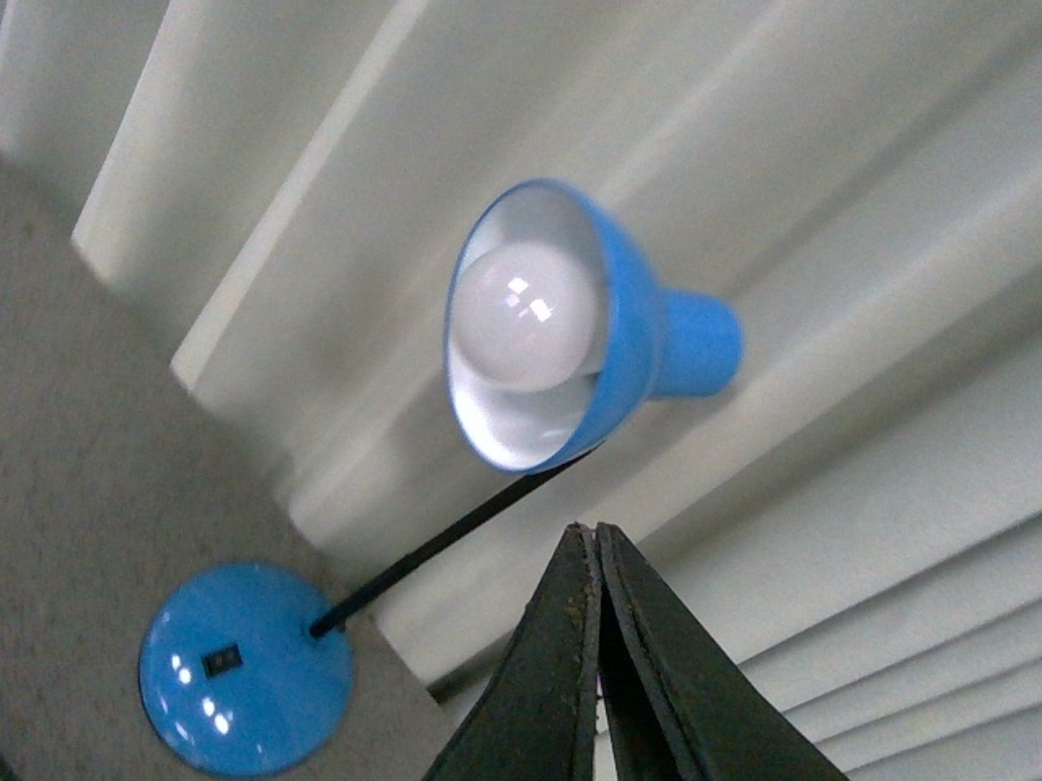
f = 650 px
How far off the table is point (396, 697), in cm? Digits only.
0.0
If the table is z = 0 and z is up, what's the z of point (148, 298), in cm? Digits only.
0.0
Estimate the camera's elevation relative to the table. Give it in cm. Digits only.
42.1
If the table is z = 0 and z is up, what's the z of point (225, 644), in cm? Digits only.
3.1
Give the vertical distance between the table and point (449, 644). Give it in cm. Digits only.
4.8
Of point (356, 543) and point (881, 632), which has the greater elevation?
point (881, 632)
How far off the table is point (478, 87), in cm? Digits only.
34.4
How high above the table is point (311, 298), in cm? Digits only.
14.6
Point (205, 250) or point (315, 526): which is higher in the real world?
point (205, 250)
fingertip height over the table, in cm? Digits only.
36.8
